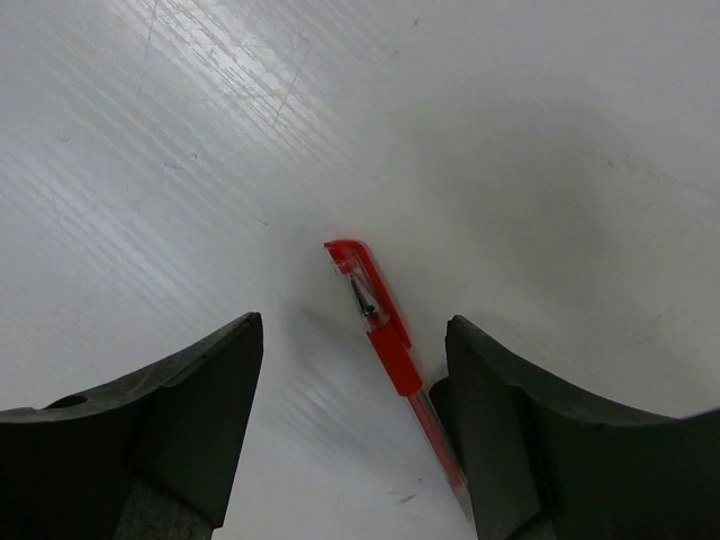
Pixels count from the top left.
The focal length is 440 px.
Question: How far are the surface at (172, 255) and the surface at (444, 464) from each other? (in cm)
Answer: About 13.8 centimeters apart.

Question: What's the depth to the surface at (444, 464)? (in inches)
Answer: About 7.3 inches.

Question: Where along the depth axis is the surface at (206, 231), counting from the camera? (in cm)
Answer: I'd estimate 16.0 centimeters.

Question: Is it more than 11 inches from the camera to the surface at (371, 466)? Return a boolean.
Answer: False

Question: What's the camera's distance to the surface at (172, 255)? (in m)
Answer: The camera is 0.163 meters from the surface at (172, 255).

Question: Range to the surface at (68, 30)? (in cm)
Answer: Depth: 14.2 centimeters.

